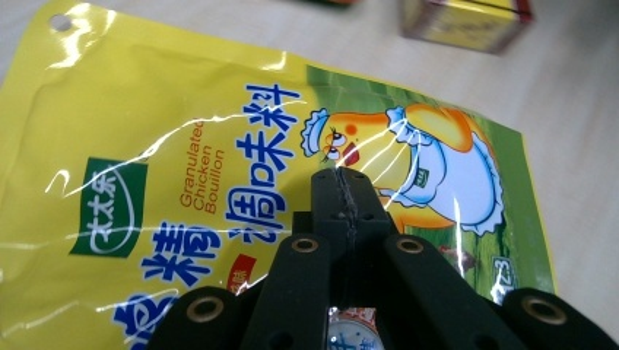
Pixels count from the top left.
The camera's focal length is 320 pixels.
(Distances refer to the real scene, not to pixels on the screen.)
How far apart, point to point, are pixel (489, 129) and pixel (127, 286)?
14.0 cm
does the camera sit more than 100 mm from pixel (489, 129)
Yes
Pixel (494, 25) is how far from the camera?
15.5 cm
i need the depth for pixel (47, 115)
9.4 cm
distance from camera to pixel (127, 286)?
8.4 cm
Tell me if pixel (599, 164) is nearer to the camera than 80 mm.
No
